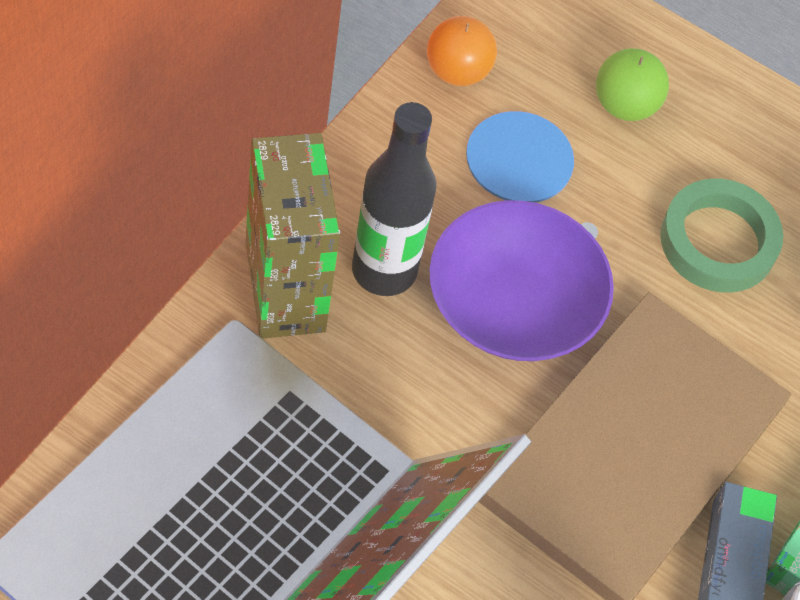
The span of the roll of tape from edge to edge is 0.1 m.
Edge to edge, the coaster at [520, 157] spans 0.1 m.
